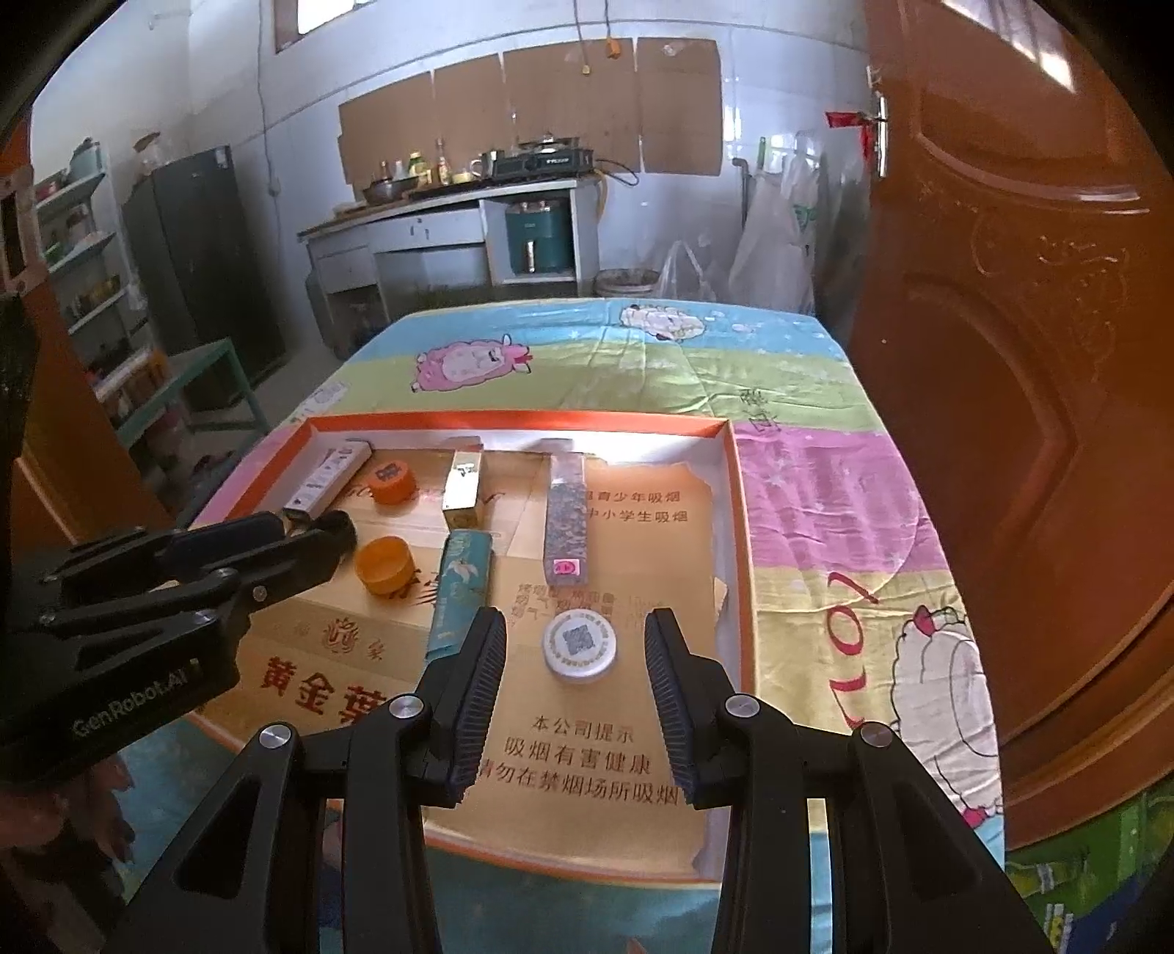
For my lab report, what is the width of the white round cap?
Options: 91 mm | 52 mm | 17 mm | 29 mm
29 mm
How much distance separates the camera from the white round cap?
Options: 173 mm | 80 mm
173 mm
